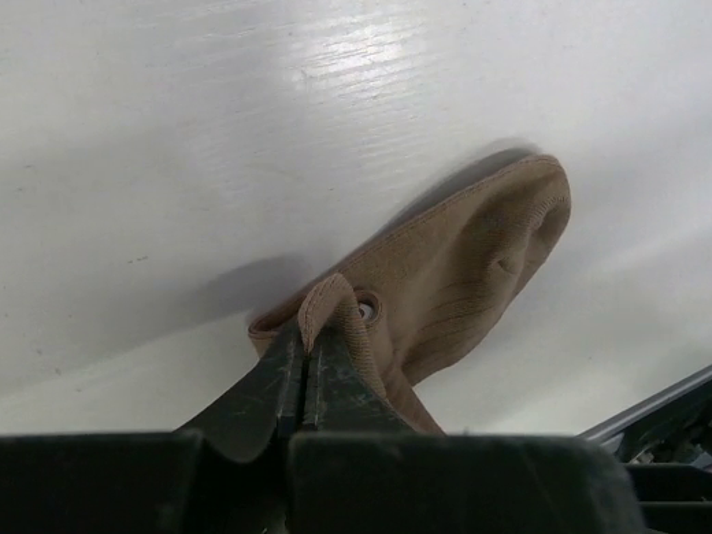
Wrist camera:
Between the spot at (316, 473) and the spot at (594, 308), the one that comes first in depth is the spot at (316, 473).
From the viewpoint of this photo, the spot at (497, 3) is 14.0 cm away.
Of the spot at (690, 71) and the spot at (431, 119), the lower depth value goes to the spot at (431, 119).
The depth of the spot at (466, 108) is 15.4 cm.
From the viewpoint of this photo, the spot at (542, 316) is 23.7 cm away.
